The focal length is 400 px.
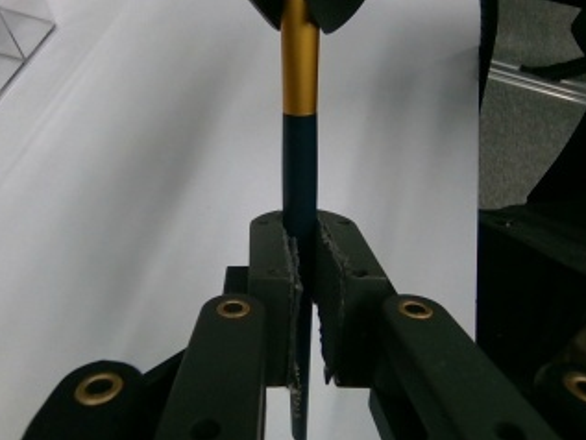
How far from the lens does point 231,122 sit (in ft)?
0.830

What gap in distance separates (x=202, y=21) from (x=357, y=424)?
280 mm

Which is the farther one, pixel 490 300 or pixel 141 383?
pixel 490 300

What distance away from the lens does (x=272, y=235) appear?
0.306 feet

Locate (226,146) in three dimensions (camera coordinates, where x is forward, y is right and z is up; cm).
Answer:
(24.4, -4.1, 4.5)

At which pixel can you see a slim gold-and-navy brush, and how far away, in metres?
[298,137], 0.087 metres

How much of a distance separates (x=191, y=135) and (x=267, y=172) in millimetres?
53

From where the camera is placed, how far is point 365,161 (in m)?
0.254

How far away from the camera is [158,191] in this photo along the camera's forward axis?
0.733 ft

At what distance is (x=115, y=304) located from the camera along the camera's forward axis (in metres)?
0.192

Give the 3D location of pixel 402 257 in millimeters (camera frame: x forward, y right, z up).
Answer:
(227, 60, -21)

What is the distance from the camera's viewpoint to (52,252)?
199 millimetres

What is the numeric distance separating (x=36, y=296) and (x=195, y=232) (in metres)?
0.084

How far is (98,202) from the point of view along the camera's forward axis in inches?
8.47

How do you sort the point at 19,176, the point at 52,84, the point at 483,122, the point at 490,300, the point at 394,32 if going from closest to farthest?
the point at 19,176 → the point at 52,84 → the point at 394,32 → the point at 490,300 → the point at 483,122

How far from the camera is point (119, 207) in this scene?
215 millimetres

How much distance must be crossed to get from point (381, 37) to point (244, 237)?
7.76 inches

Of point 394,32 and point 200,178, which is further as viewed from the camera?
point 394,32
